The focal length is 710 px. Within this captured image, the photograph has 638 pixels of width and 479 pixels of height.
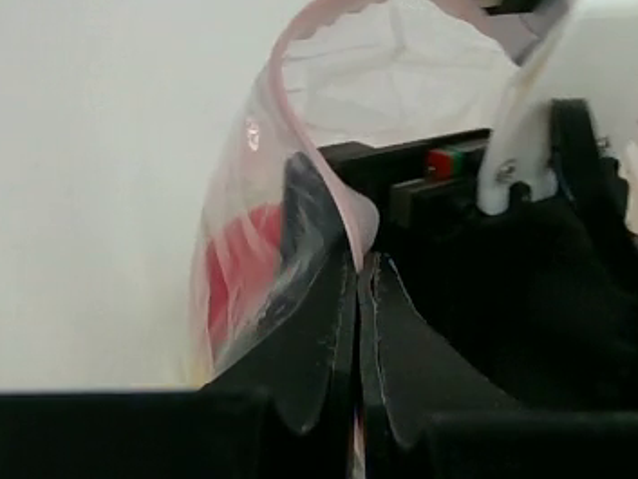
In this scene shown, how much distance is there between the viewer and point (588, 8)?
141 mm

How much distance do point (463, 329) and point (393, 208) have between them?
0.033 metres

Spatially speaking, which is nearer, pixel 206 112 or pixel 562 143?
pixel 562 143

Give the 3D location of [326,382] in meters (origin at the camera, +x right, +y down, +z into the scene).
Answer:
(0.001, 0.017, 0.084)

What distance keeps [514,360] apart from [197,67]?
1.500 ft

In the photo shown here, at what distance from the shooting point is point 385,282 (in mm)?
126

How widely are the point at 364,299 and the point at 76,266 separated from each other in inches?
15.15

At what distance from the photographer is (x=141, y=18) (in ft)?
1.909

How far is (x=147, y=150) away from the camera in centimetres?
51.8

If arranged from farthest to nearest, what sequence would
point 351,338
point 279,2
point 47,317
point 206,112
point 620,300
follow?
point 279,2 → point 206,112 → point 47,317 → point 620,300 → point 351,338

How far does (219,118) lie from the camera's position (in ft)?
1.782

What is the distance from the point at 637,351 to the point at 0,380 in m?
0.380

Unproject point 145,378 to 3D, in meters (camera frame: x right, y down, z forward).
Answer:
(-0.104, 0.083, 0.438)

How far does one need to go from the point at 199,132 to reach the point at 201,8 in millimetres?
135

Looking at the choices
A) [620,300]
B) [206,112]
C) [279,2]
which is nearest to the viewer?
[620,300]

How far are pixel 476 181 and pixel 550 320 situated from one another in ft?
0.117

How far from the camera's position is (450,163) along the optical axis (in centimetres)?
16.3

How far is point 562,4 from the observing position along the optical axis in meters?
0.143

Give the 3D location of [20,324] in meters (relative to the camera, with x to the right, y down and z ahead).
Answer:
(-0.180, 0.051, 0.441)

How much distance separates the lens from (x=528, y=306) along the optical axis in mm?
163

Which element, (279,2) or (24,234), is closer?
(24,234)

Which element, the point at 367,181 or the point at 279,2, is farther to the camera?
the point at 279,2

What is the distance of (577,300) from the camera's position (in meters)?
0.156
